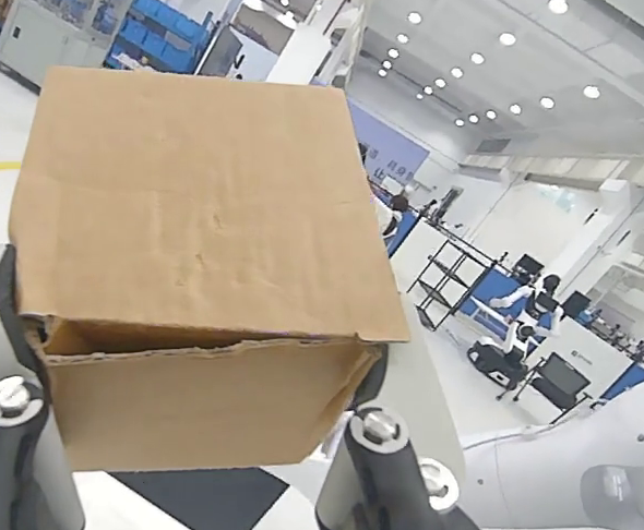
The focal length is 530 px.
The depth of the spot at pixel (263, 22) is 816.4 cm.
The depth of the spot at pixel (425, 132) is 910.6 cm.
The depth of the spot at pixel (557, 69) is 856.2 cm.
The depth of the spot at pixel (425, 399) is 10.3 cm.
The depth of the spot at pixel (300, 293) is 10.7 cm.
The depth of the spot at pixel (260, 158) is 12.5 cm.
